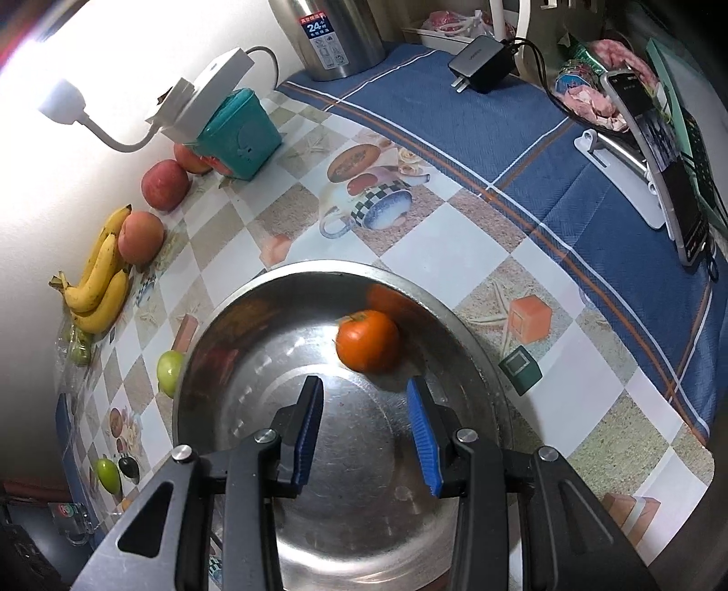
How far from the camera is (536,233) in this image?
6.44 inches

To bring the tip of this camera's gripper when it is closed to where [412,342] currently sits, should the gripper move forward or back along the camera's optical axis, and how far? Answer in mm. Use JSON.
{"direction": "forward", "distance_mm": 37}

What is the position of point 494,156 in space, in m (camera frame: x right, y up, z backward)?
(0.111, 0.132, -0.190)

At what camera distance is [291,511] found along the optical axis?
0.163 metres

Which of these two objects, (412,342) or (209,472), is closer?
(209,472)

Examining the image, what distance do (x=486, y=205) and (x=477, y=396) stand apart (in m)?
0.135

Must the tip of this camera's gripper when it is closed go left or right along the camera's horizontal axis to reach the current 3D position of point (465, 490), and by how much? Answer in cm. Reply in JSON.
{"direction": "right", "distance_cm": 2.7}

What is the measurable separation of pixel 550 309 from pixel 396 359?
105 mm

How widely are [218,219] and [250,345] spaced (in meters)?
0.162

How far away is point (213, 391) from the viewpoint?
0.638 ft

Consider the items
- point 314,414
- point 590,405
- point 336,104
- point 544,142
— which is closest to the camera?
point 314,414

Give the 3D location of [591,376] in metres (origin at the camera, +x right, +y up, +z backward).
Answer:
(0.145, -0.040, -0.129)

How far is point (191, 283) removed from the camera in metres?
0.251

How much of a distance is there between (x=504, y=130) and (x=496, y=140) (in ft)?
0.068

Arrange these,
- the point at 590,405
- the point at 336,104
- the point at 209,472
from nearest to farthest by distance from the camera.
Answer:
1. the point at 209,472
2. the point at 590,405
3. the point at 336,104

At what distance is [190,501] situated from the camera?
1.94 inches

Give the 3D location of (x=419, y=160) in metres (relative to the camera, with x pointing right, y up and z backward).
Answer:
(0.048, 0.128, -0.207)

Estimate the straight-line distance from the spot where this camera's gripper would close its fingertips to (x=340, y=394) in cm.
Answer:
5.4

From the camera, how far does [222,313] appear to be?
18.5 cm

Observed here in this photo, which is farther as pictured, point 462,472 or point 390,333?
point 390,333

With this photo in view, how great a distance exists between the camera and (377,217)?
20.4cm

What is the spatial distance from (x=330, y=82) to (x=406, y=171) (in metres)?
0.248

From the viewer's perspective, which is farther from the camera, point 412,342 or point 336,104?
point 336,104

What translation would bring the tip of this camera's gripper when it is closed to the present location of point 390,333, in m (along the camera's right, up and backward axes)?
(0.015, 0.025, -0.029)

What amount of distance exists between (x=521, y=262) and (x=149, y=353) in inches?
14.65

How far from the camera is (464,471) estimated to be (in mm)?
65

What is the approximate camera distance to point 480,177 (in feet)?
0.618
